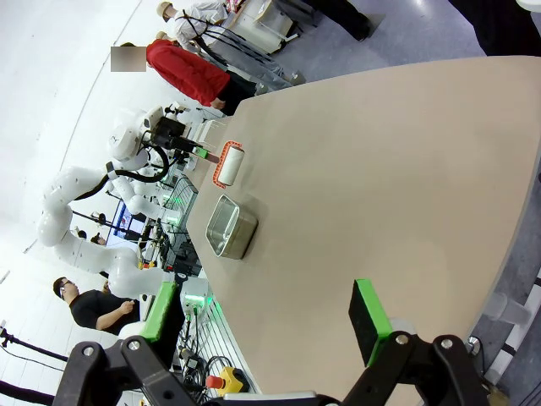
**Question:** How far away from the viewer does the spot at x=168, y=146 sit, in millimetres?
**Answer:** About 850 millimetres from the camera.

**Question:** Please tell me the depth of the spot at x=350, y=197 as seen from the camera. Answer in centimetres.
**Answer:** It's 46.3 centimetres away.

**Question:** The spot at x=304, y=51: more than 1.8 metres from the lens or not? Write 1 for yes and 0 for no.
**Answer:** 1

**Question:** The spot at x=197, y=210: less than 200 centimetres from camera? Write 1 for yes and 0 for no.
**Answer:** 1

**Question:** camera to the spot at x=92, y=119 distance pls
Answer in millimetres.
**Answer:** It's about 3868 millimetres away.

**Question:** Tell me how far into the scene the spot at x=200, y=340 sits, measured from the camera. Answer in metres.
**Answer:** About 1.106 metres from the camera.

